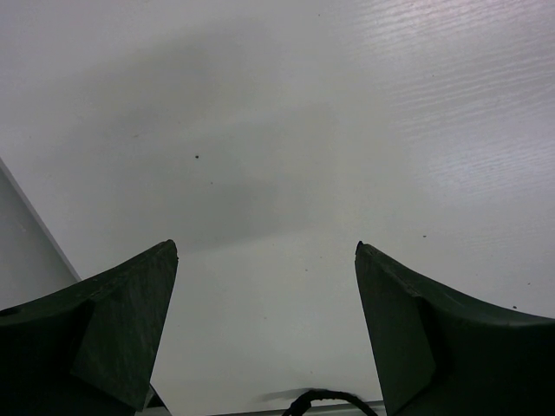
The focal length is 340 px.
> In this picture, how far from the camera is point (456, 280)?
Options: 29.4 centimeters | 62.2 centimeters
29.4 centimeters
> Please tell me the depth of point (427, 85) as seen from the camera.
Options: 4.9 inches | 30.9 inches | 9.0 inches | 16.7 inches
9.0 inches
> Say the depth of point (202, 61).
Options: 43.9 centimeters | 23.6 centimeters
23.6 centimeters
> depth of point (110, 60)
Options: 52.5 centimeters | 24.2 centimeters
24.2 centimeters
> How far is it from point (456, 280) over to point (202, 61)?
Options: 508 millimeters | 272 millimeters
272 millimeters
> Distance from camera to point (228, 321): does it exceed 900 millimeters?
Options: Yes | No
No
